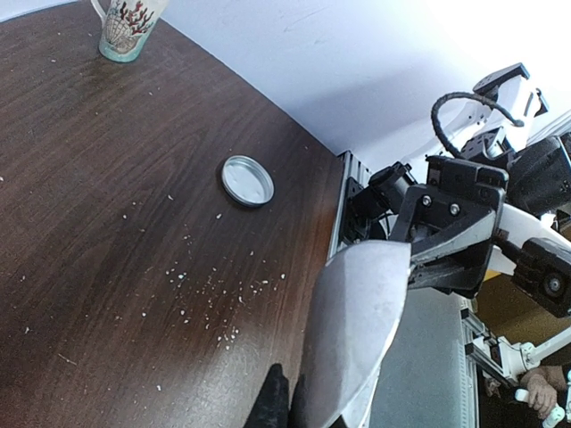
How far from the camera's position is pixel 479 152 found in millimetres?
263

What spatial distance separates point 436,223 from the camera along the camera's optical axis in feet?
0.60

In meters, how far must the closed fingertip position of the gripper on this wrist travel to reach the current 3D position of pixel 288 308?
0.29

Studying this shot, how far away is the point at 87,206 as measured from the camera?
0.27 metres

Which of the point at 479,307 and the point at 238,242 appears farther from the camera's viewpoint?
the point at 479,307

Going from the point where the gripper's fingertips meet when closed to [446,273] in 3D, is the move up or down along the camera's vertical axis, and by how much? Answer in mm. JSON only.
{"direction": "up", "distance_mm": 23}

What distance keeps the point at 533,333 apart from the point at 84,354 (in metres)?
2.76

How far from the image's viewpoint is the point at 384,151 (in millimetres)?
724

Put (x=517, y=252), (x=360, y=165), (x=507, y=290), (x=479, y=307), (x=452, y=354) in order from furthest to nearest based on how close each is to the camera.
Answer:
(x=479, y=307) > (x=507, y=290) > (x=360, y=165) > (x=452, y=354) > (x=517, y=252)

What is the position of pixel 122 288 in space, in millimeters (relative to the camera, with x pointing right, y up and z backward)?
(-166, -64, -256)

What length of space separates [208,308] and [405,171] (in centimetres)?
38.3

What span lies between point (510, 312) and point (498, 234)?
2.74 meters

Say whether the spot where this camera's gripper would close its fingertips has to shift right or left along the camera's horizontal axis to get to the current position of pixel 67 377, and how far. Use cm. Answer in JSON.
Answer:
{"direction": "left", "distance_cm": 19.2}

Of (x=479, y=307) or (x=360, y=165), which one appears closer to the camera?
(x=360, y=165)

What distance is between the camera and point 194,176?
388 millimetres

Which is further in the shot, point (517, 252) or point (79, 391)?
point (79, 391)

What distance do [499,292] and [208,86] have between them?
9.693 ft

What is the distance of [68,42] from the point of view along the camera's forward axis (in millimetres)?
335

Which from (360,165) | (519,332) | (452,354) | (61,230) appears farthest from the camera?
(519,332)

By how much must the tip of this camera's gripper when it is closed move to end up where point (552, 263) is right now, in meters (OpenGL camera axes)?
(0.150, 0.029, -0.036)

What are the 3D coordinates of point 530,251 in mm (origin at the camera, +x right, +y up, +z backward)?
(145, -17, -144)

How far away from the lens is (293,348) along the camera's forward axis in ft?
1.15

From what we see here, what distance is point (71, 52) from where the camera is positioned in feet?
1.09

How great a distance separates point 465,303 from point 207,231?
2.552ft

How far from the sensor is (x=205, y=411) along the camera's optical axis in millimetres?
244

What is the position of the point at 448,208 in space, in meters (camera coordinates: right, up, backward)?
(0.102, 0.010, -0.179)

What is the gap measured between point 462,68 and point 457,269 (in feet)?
1.94
